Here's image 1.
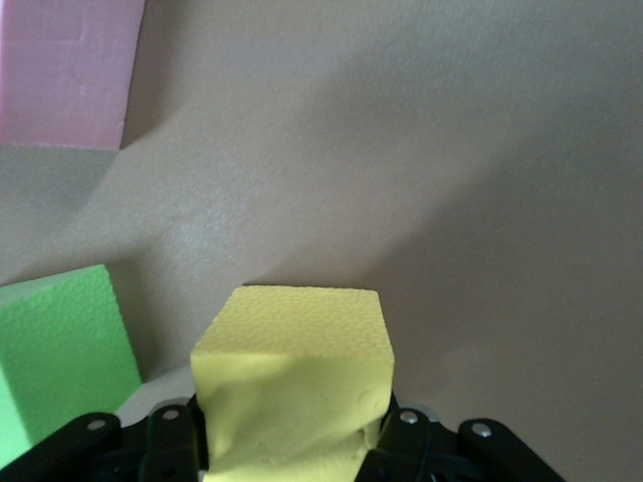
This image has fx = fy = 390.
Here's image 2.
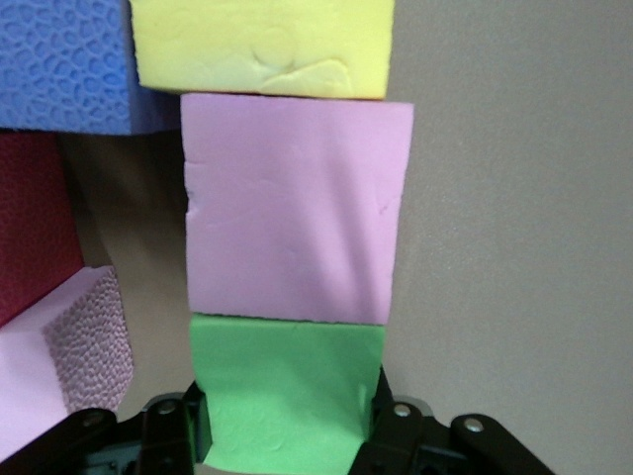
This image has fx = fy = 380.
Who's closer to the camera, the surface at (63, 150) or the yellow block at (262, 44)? yellow block at (262, 44)
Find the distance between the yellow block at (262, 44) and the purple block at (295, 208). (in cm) 4.0
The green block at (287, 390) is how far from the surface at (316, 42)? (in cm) 9.8
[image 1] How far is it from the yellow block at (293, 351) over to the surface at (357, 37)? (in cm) 11.8
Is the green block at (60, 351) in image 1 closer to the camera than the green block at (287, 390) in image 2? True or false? False.
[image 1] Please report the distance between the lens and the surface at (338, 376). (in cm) 11.3
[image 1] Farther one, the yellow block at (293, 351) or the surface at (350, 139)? surface at (350, 139)
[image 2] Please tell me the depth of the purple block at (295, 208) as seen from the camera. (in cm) 10.1
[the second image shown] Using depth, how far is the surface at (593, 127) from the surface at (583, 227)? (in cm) 4.0
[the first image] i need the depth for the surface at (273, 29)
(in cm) 14.9
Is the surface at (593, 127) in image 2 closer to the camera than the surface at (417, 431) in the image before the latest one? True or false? False.
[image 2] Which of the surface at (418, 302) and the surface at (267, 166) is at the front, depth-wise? surface at (267, 166)
